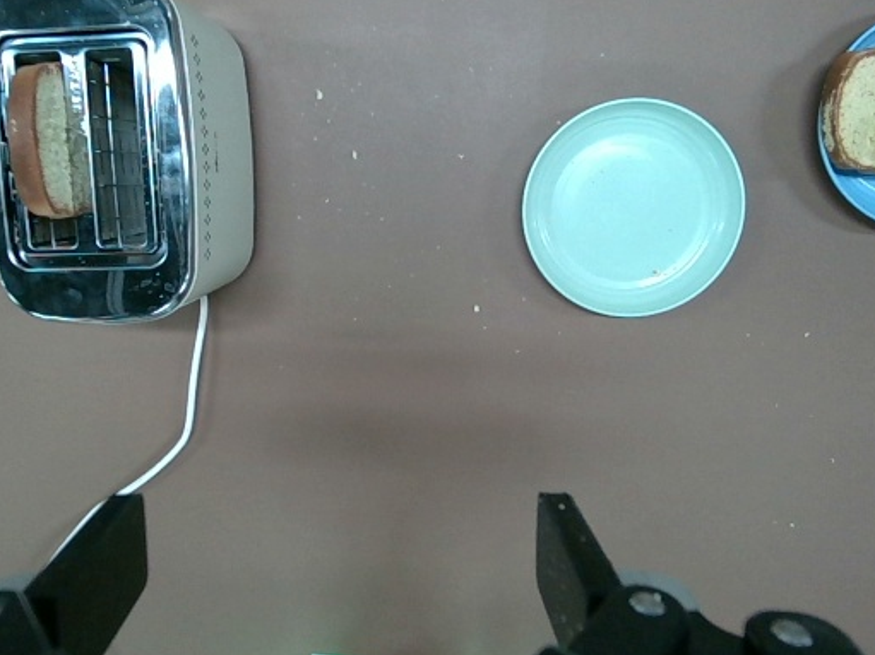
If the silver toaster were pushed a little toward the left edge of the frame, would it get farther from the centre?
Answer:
yes
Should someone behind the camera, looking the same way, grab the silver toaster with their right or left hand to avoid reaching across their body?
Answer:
left
